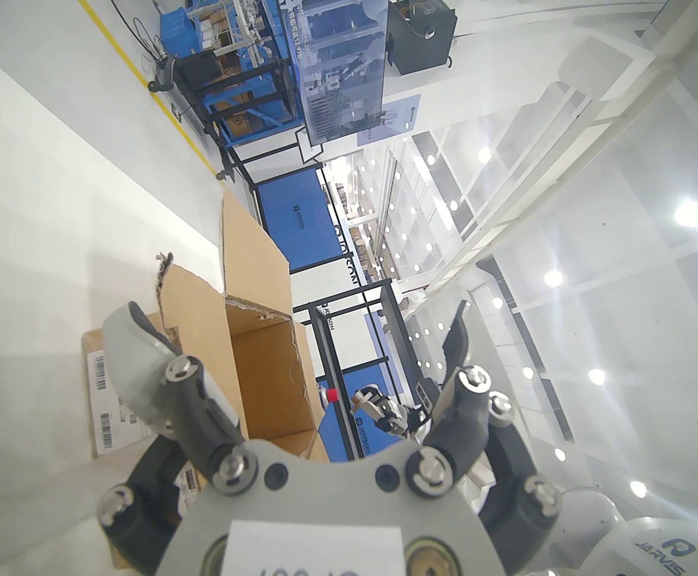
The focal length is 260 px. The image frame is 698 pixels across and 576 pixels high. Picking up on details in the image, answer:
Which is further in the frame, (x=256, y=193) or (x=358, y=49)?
(x=256, y=193)

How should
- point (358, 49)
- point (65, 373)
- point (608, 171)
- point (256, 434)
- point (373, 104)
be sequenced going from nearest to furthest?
1. point (65, 373)
2. point (256, 434)
3. point (358, 49)
4. point (373, 104)
5. point (608, 171)

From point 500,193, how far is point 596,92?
1739 millimetres

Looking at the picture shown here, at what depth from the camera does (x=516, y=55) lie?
297.1 centimetres

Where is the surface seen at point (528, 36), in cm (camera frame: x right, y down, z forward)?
(237.4, -312.1, 283.5)

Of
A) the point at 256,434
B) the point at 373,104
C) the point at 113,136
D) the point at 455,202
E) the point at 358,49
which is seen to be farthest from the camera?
the point at 455,202

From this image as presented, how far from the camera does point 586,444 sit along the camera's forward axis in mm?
4045

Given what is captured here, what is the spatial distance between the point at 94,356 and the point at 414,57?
397.3cm

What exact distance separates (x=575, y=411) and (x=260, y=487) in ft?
20.320

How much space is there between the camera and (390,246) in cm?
590.5

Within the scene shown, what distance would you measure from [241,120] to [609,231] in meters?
5.211

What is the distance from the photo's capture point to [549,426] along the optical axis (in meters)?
4.472

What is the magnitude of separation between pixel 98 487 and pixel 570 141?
5.620m

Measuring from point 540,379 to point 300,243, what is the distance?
196.77 inches

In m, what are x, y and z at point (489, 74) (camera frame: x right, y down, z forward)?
(1.986, -2.773, 3.113)

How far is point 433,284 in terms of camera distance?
5814 millimetres

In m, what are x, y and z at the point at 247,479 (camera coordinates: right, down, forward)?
(-0.019, 0.042, 0.057)

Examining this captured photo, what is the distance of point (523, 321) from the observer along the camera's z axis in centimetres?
486.9

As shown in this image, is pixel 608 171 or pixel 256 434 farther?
pixel 608 171

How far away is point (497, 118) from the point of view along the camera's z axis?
402.0 cm

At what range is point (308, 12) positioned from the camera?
1.676 meters

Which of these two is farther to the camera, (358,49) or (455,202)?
(455,202)

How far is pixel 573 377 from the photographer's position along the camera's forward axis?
13.749 feet
